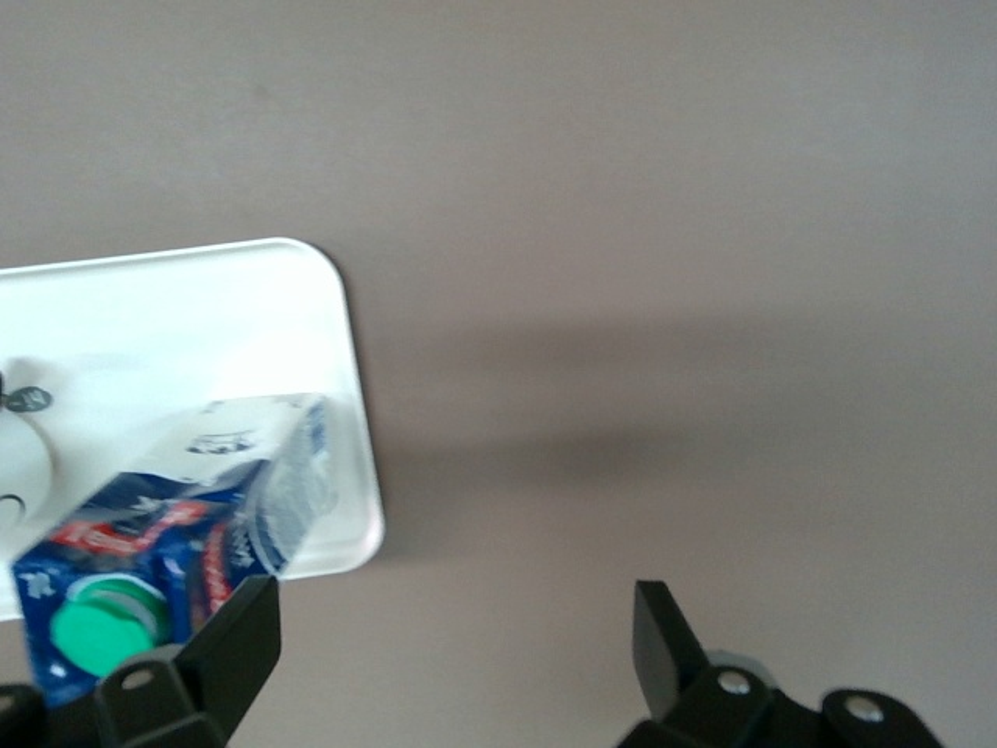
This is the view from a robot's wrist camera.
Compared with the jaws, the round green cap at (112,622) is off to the left.
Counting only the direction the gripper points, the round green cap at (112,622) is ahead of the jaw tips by 0.027 meters.
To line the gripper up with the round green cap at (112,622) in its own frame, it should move 0.114 meters left and 0.022 meters down.
